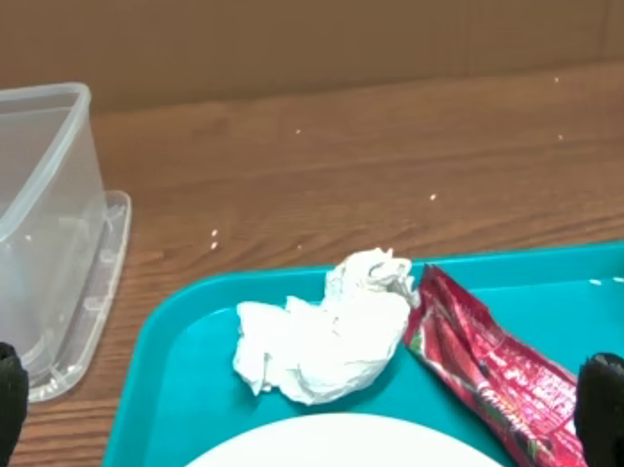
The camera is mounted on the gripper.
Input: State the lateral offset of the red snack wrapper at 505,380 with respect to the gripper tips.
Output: Approximately 9.1 cm to the right.
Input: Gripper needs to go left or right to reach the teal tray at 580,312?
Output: It's right for the teal tray at 580,312.
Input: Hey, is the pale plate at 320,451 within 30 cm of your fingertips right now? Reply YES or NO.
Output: YES
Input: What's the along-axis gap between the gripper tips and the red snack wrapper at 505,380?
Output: The red snack wrapper at 505,380: 12.1 cm.
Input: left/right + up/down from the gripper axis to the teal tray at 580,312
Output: It's 15.2 cm to the right and 13.6 cm down.
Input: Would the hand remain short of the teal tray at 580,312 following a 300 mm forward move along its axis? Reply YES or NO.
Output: NO
